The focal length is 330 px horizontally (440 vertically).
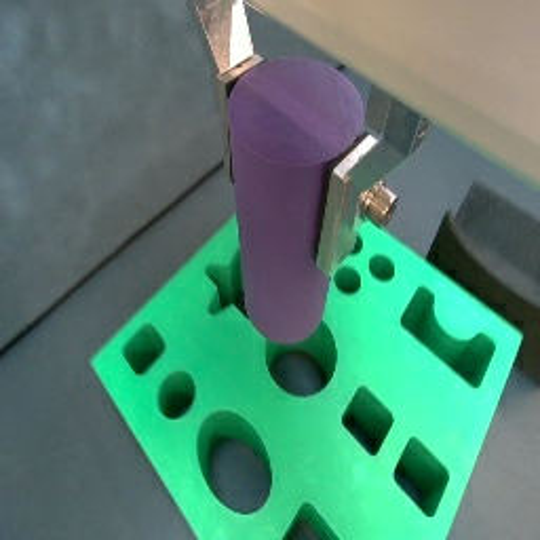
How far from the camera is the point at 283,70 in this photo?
0.129m

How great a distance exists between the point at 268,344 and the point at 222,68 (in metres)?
0.167

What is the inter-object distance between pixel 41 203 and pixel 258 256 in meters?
0.272

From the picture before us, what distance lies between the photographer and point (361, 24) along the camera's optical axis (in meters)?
0.065

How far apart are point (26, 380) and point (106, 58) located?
24.8 centimetres

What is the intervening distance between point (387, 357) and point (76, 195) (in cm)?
30.8

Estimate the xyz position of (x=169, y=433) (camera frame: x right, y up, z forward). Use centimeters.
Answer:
(-6.2, -8.0, 21.7)

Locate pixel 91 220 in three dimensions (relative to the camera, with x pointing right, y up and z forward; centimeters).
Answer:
(-17.5, 4.0, 33.5)

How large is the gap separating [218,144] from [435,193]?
0.263 meters

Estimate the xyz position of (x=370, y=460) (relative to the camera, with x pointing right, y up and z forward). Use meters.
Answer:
(0.067, -0.089, 0.206)

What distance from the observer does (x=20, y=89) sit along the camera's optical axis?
0.300 metres

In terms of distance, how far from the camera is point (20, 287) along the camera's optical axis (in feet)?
0.991

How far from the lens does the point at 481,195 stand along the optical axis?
0.338 m

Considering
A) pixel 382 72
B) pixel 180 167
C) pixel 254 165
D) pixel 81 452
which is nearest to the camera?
pixel 382 72

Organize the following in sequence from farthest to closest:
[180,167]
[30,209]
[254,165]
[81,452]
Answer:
[180,167] > [30,209] > [81,452] > [254,165]

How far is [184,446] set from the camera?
0.213 meters

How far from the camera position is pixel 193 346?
245 millimetres

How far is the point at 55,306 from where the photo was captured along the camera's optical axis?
1.059 feet

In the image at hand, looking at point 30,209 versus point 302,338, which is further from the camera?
point 30,209

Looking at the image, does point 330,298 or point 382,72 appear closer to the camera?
point 382,72

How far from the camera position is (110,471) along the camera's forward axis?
25.3 cm

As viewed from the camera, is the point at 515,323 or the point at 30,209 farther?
the point at 30,209

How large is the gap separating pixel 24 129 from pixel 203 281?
0.665ft
